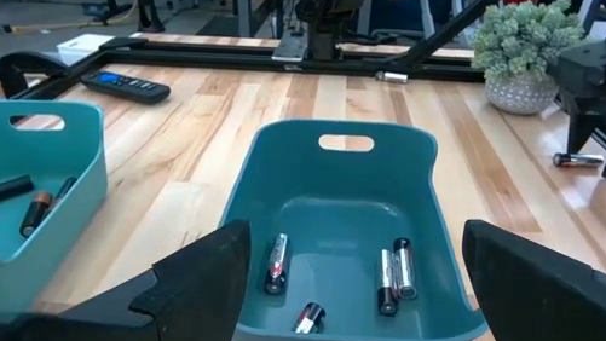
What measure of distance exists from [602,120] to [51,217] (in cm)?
52.6

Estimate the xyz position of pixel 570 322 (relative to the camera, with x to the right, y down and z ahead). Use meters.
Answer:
(0.046, 0.026, 0.065)

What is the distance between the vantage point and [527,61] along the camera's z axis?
47.5cm

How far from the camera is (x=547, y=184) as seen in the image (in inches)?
15.64

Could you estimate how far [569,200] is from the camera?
14.70 inches

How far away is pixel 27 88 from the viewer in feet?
1.757

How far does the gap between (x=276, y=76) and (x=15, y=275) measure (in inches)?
18.59

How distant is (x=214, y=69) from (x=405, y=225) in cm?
45.8

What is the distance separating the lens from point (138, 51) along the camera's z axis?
2.275 ft

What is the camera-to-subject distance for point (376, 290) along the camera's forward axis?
275 mm

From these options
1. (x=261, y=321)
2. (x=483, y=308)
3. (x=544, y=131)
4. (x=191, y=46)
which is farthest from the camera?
(x=191, y=46)

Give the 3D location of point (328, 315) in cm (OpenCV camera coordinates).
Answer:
(1.7, 9.8, 26.3)

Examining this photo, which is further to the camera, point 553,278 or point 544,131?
point 544,131

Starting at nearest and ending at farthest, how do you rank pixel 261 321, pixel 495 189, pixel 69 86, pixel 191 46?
1. pixel 261 321
2. pixel 495 189
3. pixel 69 86
4. pixel 191 46

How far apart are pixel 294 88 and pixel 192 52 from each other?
0.700 ft

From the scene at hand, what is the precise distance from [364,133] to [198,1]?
15.762ft

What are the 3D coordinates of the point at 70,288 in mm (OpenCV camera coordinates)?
(-165, 84, 285)

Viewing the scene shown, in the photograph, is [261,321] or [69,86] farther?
[69,86]

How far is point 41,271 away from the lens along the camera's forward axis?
271 mm

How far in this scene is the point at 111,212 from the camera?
35.7cm

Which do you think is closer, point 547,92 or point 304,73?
point 547,92

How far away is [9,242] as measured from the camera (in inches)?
12.61

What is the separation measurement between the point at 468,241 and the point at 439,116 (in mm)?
460
